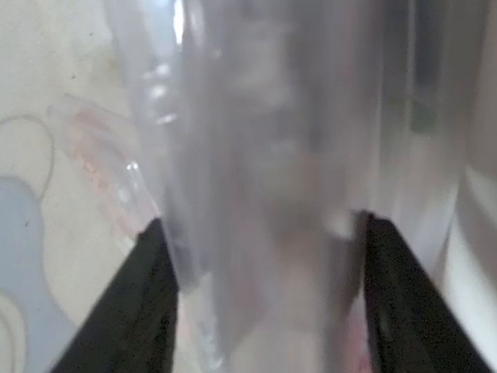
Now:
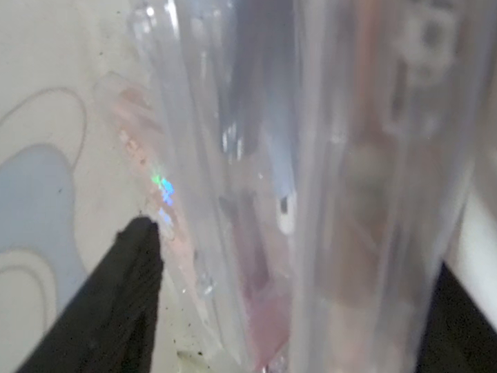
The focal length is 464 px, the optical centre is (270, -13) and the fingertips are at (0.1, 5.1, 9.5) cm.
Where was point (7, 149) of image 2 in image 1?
out of view
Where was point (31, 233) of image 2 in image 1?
out of view
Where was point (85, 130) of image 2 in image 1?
[53, 158]
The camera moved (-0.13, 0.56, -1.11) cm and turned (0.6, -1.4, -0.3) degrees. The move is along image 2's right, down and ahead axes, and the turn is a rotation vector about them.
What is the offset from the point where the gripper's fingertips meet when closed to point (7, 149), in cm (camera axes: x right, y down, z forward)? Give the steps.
In image 1: out of view, so can't triangulate
Depth ≈ 13.0 cm
Right of the camera ≈ -7.4 cm
Down from the camera ≈ 4.2 cm
Offset = (right, down, depth) - fingertips = (-7.4, 4.2, 13.0) - (0.1, 5.1, 9.5) = (-7.5, -0.9, 3.5) cm
Would closing now pinch that exact spot? no
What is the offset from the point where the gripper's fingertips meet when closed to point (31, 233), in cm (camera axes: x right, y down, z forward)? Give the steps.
In image 1: out of view, so can't triangulate
Depth ≈ 13.9 cm
Right of the camera ≈ -7.2 cm
Down from the camera ≈ 6.9 cm
Offset = (right, down, depth) - fingertips = (-7.2, 6.9, 13.9) - (0.1, 5.1, 9.5) = (-7.3, 1.8, 4.4) cm
Would closing now pinch that exact spot? no
